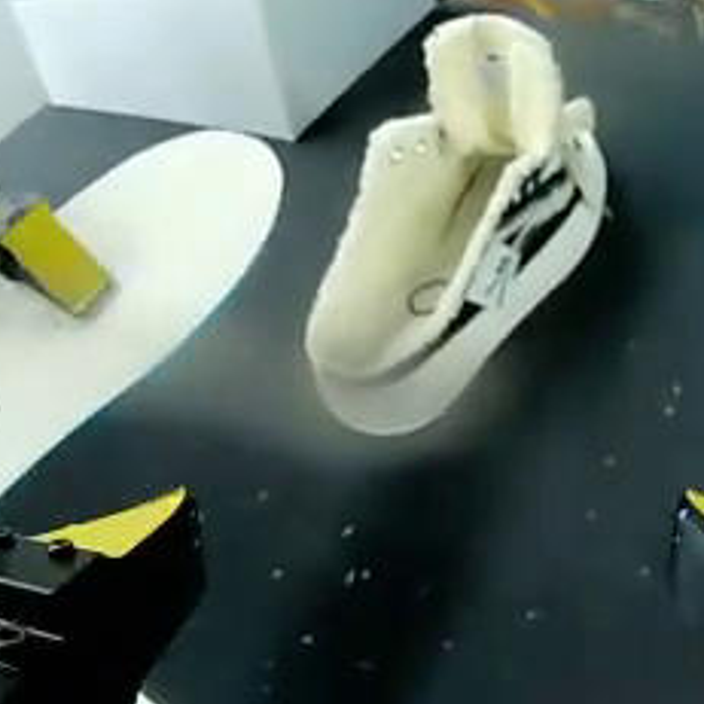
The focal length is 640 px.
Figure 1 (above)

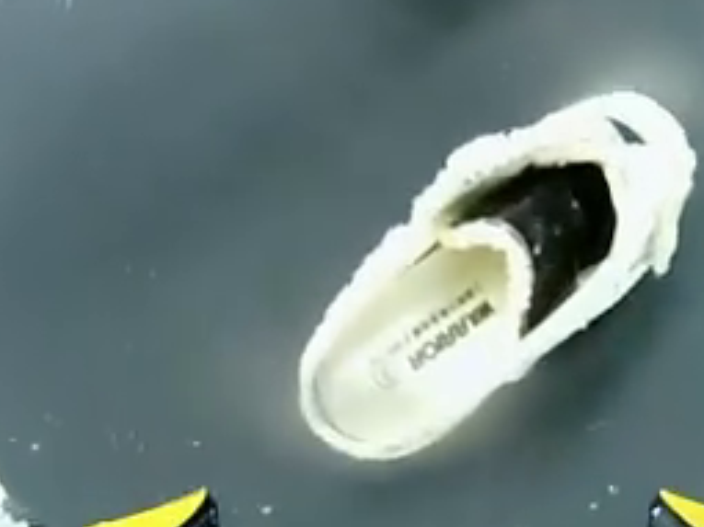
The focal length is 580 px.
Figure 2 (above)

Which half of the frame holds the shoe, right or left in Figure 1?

right

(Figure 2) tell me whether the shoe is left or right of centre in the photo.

right

